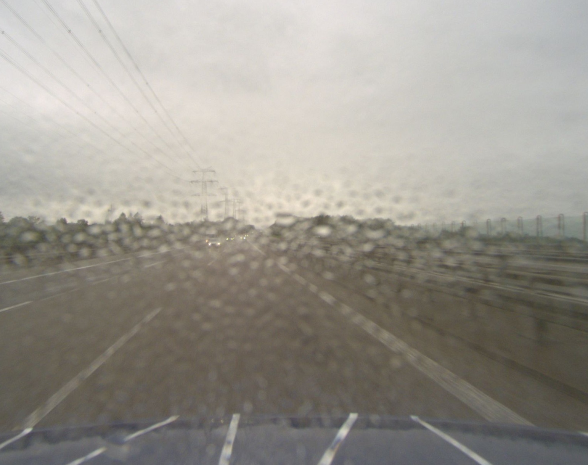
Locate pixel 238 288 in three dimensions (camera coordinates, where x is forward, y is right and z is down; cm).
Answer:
(1127, -193, 183)

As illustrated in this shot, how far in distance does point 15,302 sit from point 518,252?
36.9 meters

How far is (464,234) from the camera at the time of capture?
43523mm

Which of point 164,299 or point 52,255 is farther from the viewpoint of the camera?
point 52,255

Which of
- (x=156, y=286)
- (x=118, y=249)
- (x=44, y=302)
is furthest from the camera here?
(x=118, y=249)

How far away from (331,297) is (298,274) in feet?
18.8

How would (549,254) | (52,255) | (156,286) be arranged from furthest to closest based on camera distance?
(549,254) → (52,255) → (156,286)

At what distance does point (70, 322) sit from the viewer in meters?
6.49

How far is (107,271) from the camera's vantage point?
16900 mm

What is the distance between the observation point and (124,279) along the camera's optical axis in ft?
44.9

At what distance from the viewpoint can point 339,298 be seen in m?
9.57

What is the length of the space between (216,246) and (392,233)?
1218 inches

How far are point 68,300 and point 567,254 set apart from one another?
33186 millimetres

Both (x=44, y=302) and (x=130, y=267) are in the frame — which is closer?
(x=44, y=302)

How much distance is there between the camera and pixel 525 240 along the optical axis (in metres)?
35.4

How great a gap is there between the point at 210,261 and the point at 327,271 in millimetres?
11003

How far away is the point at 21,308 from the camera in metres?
7.81

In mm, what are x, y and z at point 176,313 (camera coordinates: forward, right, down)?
(7358, -2670, 1814)

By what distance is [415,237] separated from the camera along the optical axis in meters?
55.1

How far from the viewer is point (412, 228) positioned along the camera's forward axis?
182 ft

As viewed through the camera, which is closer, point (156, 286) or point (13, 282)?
point (156, 286)

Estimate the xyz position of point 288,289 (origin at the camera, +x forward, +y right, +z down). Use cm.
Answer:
(1101, -29, 181)

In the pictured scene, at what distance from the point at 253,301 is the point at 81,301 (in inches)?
189
